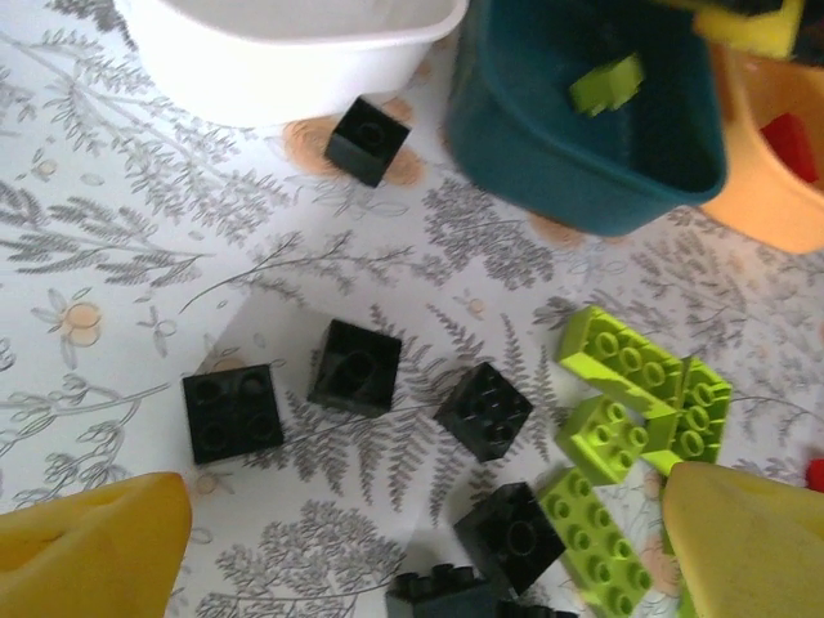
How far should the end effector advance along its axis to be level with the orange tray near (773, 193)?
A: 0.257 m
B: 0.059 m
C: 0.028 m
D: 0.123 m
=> A
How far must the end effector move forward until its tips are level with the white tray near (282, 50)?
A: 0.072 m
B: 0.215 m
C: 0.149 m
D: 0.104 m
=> C
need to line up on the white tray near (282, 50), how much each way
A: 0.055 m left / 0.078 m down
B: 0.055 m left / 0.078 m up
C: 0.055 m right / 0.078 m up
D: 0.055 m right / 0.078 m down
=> B
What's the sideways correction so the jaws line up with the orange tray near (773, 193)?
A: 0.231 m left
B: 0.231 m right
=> B
